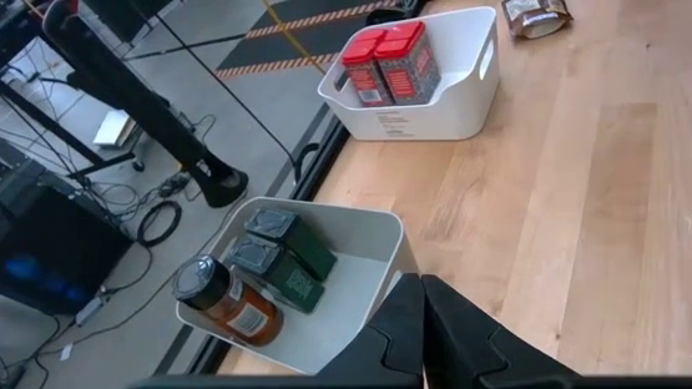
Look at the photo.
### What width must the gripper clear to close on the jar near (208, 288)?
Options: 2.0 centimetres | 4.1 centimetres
4.1 centimetres

